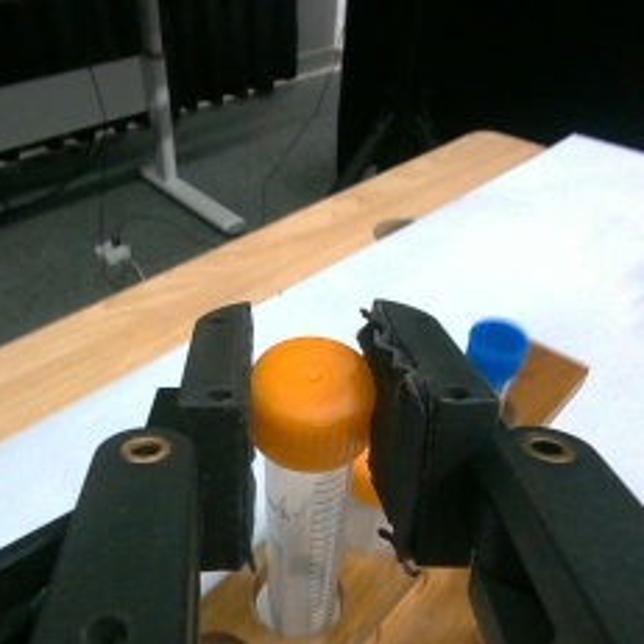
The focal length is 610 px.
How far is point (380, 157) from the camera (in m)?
1.57
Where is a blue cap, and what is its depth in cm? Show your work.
Location: (497, 347)
Opposite edges: (473, 326), (517, 369)
Apparent size = sqrt((517 - 473)^2 + (369 - 326)^2) = 62 px
True size ≈ 1.7 cm
Distance = focal length * true size / apparent size = 610 * 1.7 / 62 = 16.7 cm
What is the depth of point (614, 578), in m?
0.05
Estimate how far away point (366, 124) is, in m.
1.52
